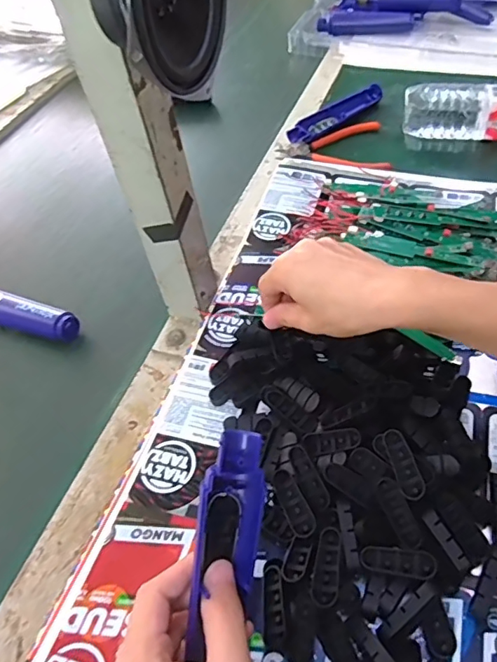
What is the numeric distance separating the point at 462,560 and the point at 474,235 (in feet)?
1.023

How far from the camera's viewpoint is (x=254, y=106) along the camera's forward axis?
782 millimetres

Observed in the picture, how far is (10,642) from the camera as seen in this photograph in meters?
0.379

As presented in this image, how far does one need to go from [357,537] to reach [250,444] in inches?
4.37

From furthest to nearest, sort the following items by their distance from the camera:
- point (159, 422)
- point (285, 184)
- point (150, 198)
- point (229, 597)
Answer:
point (285, 184)
point (159, 422)
point (150, 198)
point (229, 597)

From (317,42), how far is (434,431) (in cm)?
73.6

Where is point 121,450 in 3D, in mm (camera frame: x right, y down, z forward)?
(-105, 100, 453)

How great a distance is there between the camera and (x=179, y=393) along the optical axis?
46.4 cm

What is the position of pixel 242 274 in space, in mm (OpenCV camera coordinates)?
(-5, -60, 541)

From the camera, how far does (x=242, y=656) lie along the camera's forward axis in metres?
0.279

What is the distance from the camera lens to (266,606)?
13.56 inches

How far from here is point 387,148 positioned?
67.5cm

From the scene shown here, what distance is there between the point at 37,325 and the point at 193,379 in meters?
0.173

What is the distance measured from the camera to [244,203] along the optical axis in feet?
2.053

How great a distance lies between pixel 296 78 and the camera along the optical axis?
0.828 meters

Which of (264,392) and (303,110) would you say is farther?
(303,110)

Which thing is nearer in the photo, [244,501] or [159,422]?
[244,501]

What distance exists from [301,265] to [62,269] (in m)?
0.343

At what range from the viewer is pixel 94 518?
42.0cm

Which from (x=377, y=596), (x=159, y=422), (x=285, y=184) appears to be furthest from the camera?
(x=285, y=184)

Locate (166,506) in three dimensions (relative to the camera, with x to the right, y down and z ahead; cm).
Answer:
(-6.1, 13.4, 40.7)

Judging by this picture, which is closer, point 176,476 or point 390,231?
point 176,476

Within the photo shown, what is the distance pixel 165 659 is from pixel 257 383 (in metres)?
0.224
